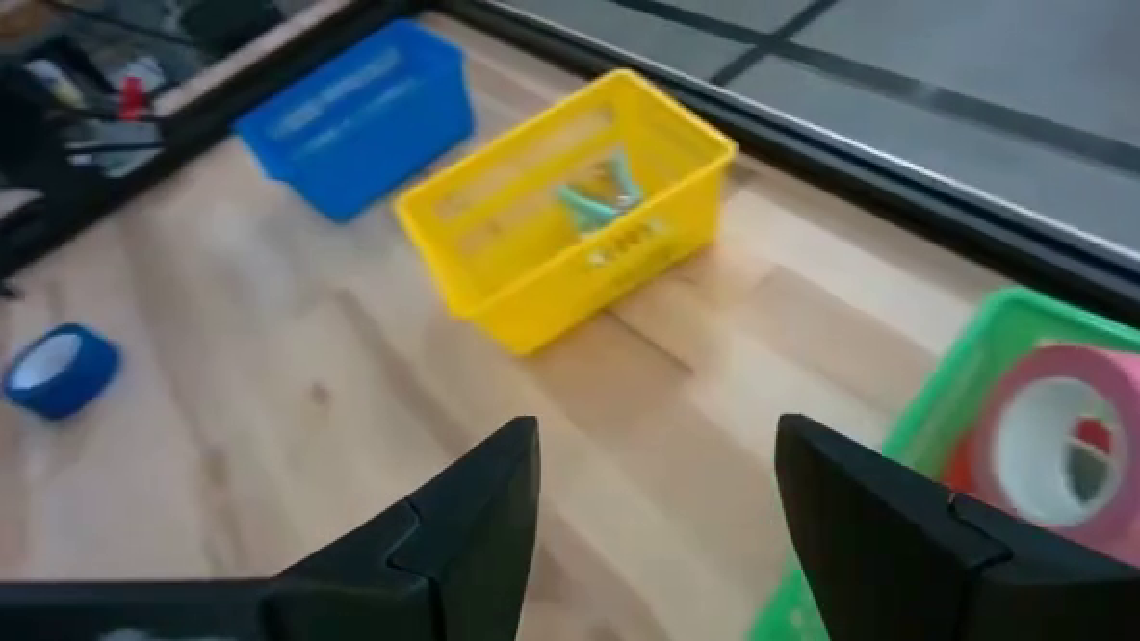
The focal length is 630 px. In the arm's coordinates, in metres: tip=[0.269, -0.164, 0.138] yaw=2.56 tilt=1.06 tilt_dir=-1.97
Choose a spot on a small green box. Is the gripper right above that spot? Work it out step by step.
Small green box: at (1025, 320)
Spot straight below the gripper: (752, 616)
Error right in the image ≈ 0.103 m
Error up in the image ≈ 0.083 m
Image right, in the arm's axes = (cos(yaw), sin(yaw)) = (cos(2.56), sin(2.56)) = (-0.836, 0.549)
Image up, in the arm's axes = (-sin(yaw), cos(yaw)) = (-0.549, -0.836)
Move = error right · image right + error up · image up = 0.103 · (-0.836, 0.549) + 0.083 · (-0.549, -0.836) = (-0.132, -0.013) m
New position = tip + move = (0.269, -0.164) + (-0.132, -0.013) = (0.137, -0.177) m
Distance to move = √((-0.132)² + (-0.013)²) = 0.133 m
Lined up (within 0.02 m)? 0.133 ≥ 0.02, so no
